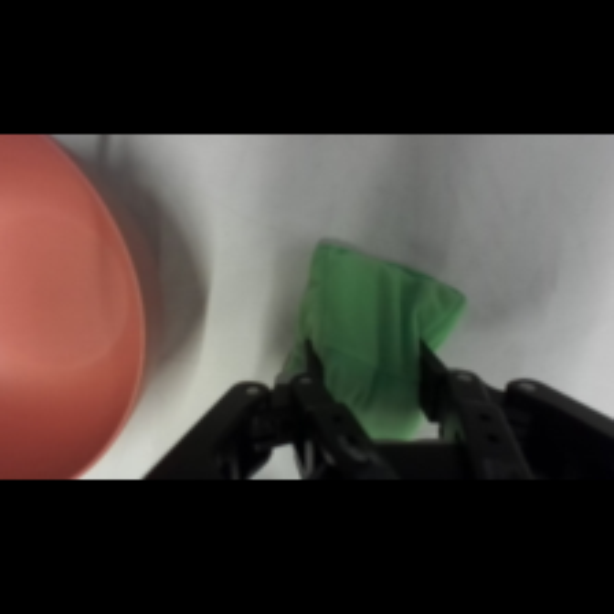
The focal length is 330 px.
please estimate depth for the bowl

Roughly 18.3 centimetres.

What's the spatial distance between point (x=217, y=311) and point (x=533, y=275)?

Roughly 16.7 centimetres.

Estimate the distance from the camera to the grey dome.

I can't spot any grey dome.

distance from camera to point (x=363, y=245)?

Roughly 17.2 centimetres.

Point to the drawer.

I can't find the drawer in this picture.

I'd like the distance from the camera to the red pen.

I don't see a red pen.

